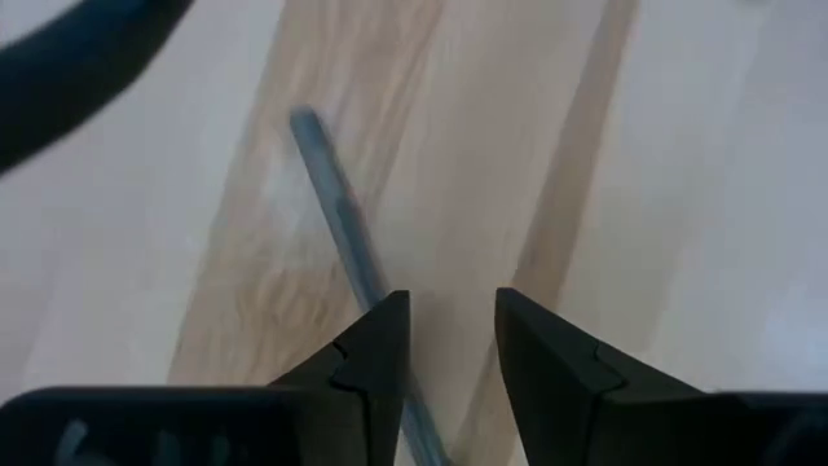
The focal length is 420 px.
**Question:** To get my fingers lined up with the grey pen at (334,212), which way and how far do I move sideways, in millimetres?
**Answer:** Left 35 millimetres

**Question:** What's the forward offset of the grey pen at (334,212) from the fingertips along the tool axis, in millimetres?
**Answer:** 25 millimetres

